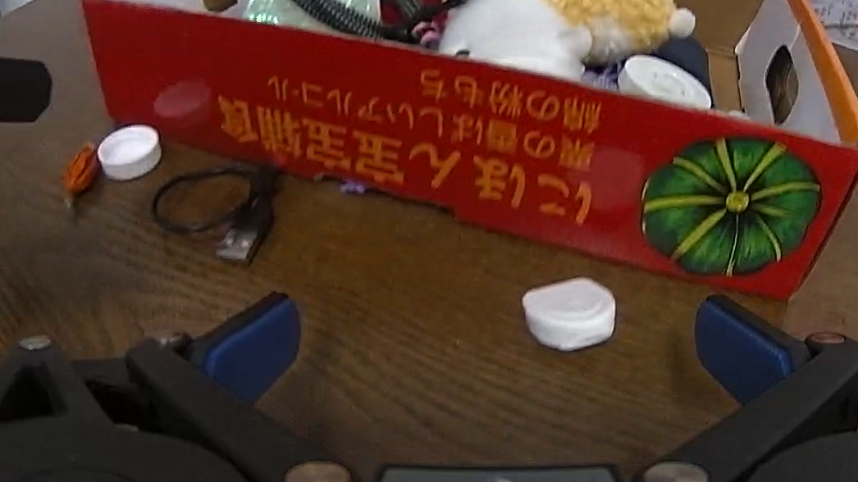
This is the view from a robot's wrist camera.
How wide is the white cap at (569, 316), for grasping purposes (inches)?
1.1 in
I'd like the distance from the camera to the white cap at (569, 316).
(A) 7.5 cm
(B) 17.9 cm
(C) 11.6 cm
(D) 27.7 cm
B
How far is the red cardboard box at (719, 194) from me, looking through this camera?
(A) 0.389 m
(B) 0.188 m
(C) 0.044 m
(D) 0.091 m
B
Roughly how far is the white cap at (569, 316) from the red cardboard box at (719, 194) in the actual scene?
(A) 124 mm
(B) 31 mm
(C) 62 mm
C
